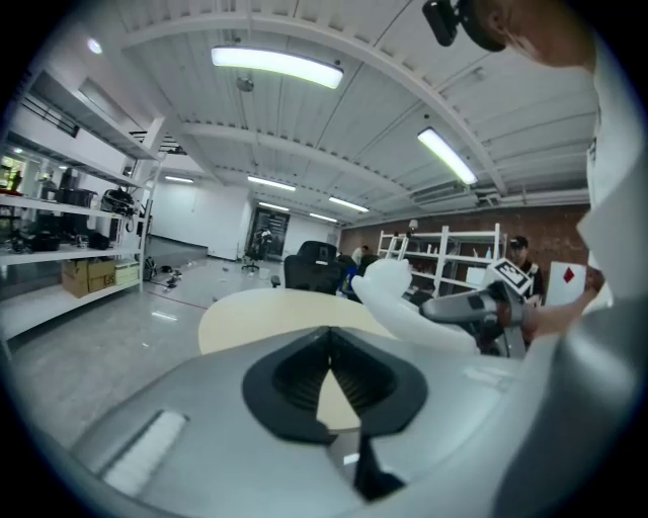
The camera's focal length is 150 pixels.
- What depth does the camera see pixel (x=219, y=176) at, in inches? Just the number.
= 145
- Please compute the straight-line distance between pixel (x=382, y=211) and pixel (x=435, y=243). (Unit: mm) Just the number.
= 2021
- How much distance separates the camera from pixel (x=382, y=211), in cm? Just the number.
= 469
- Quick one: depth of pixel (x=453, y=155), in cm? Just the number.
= 128
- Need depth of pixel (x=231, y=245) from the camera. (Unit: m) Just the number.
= 4.41
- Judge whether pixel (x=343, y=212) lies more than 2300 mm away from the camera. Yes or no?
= yes
